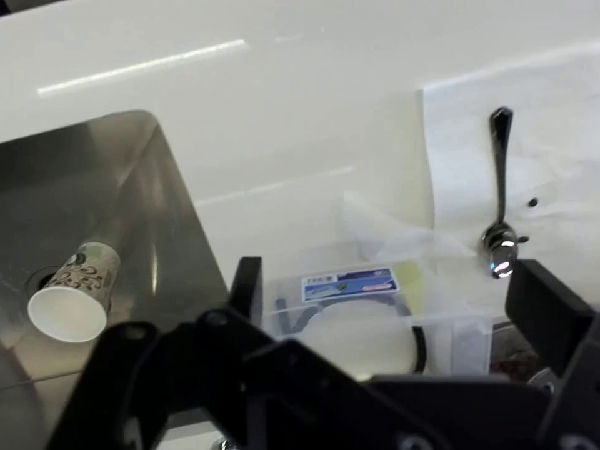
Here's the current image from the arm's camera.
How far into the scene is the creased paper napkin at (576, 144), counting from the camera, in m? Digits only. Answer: 0.417
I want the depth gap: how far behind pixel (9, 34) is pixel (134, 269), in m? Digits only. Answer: 0.325
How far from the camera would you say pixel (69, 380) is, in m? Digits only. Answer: 0.759
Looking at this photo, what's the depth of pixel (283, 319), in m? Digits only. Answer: 0.483
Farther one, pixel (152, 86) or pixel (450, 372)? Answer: pixel (450, 372)
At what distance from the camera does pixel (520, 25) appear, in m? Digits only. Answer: 0.361
